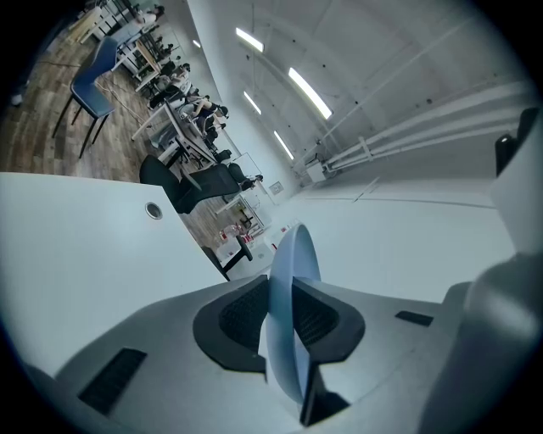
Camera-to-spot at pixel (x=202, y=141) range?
approximately 6.5ft

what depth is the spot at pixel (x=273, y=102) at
approximately 13.0ft

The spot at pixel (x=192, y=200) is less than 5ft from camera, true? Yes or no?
yes

